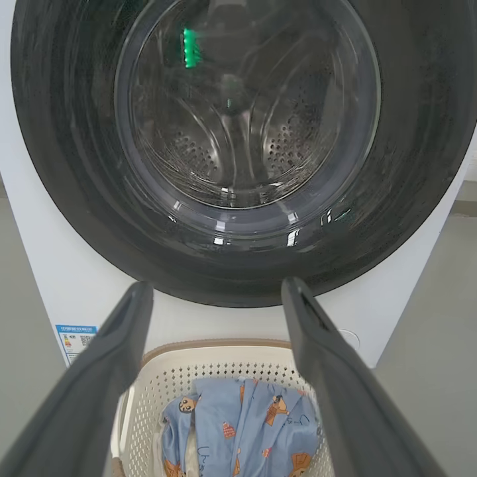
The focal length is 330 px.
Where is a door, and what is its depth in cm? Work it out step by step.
Pixel: (82, 165)
Opposite edges: (30, 154), (465, 154)
Span in the image = 465 − 30 = 435 px
True span ≈ 47.1 cm
Depth = focal length × true span ÷ span in the image = 330 × 47.1 ÷ 435 = 35.7 cm
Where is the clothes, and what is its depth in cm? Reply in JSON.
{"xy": [240, 424], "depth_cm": 44.2}
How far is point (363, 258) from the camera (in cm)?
41.6
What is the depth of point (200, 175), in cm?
44.3
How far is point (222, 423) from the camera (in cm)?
44.3
